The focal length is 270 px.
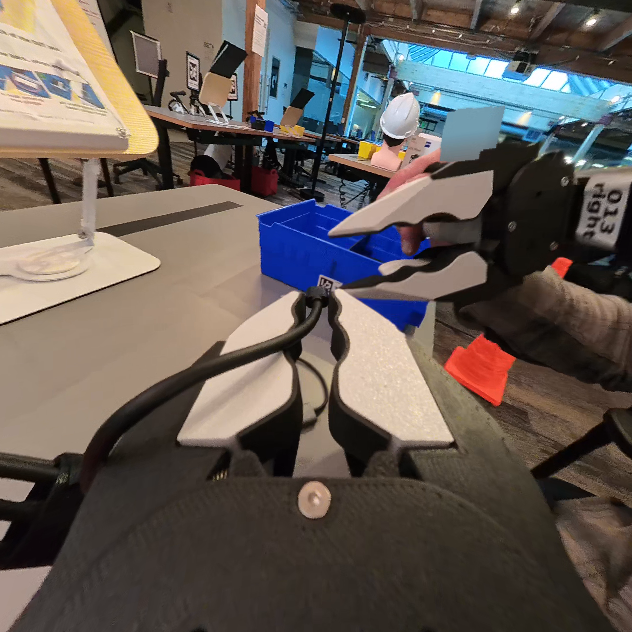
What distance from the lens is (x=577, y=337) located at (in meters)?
0.281

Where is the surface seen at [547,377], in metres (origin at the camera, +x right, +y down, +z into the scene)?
(1.414, 0.372, 1.617)

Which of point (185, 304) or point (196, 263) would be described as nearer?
point (185, 304)

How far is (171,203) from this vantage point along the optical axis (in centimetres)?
66.2

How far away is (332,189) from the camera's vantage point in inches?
181.73

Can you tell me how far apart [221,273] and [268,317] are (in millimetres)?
385

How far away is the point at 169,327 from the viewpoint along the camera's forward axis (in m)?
0.328

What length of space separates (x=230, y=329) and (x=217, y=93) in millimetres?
2865

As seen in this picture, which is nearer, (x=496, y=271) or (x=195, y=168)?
(x=496, y=271)

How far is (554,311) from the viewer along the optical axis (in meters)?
0.271

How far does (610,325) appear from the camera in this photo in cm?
27.7

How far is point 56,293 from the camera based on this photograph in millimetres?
328

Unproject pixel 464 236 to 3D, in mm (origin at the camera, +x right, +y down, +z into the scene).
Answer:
(107, -58, 192)

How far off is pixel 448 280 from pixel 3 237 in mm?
616

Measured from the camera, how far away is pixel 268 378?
79mm

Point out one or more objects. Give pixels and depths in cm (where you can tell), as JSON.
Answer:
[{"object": "grey table", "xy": [137, 342], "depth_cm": 30.0}, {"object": "black USB-C cable", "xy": [239, 359]}, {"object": "orange block", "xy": [479, 372], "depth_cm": 135.6}, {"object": "blue bin", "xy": [301, 246], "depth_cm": 40.8}]

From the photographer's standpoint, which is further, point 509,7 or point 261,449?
point 509,7

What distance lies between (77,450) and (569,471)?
163.8cm
